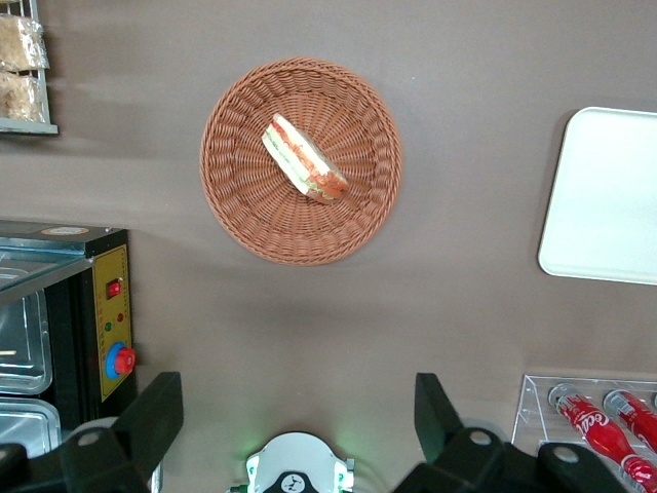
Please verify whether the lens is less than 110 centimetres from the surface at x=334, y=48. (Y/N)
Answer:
Y
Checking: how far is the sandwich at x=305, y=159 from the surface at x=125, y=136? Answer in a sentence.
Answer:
The distance from the sandwich at x=305, y=159 to the surface at x=125, y=136 is 31.3 centimetres.
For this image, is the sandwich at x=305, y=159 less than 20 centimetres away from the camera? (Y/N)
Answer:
N
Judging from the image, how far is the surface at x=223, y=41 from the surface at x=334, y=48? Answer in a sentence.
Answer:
A straight line from the surface at x=223, y=41 to the surface at x=334, y=48 would be 16.5 centimetres long.
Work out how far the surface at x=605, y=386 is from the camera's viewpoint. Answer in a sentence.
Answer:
The surface at x=605, y=386 sits 70.8 centimetres from the camera.
